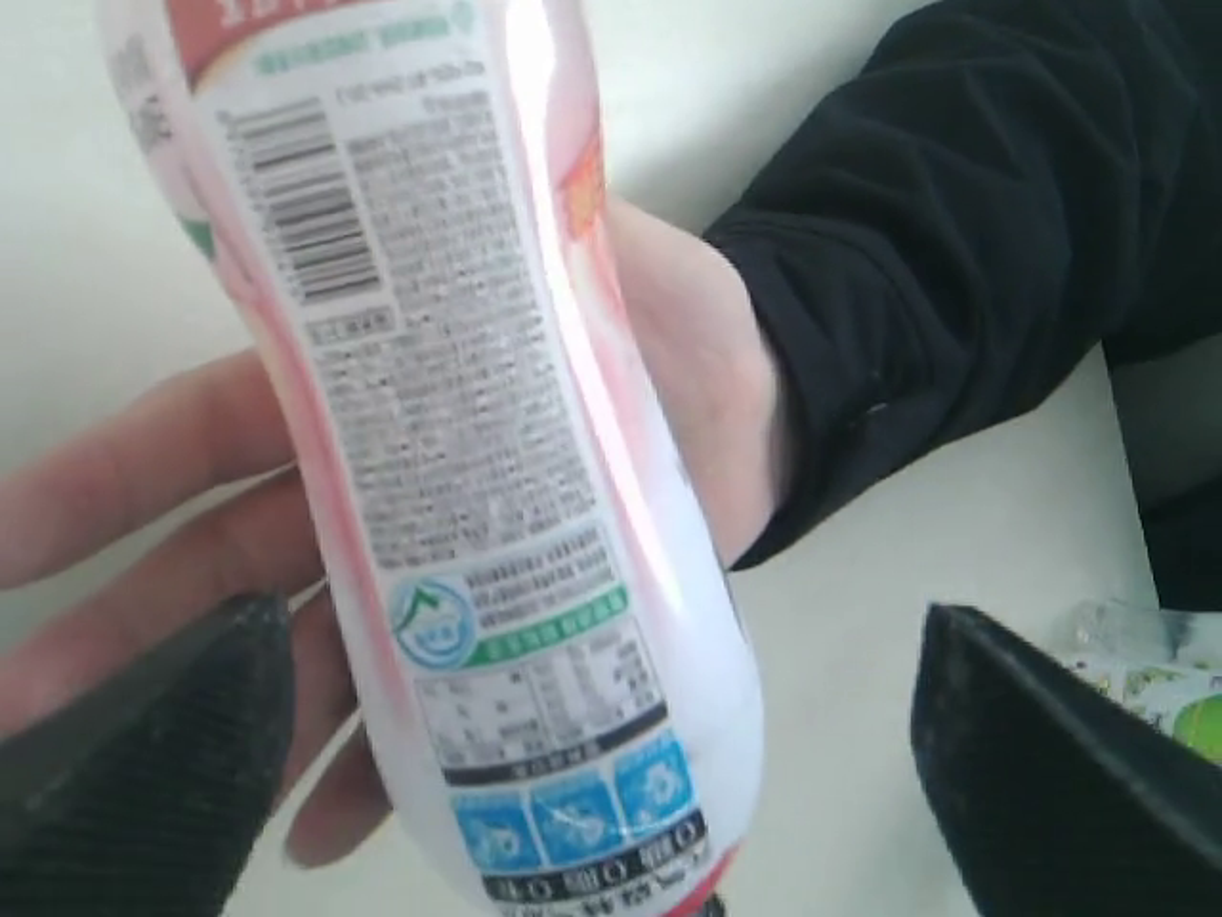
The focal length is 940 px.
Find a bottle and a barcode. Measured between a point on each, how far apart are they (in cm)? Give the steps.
Bottle: at (379, 167), depth ≈ 9.7 cm
Barcode: at (291, 161), depth ≈ 9.7 cm
Difference in the image plane ≈ 0.9 cm
Depth difference = 9.7 - 9.7 = 0.0 cm
Straight-line distance = √(difference in the image plane² + depth difference²) = √(0.9² + 0.0²) = 0.9 cm
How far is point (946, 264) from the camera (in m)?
0.256
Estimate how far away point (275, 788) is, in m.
0.114
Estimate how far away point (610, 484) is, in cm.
11.0
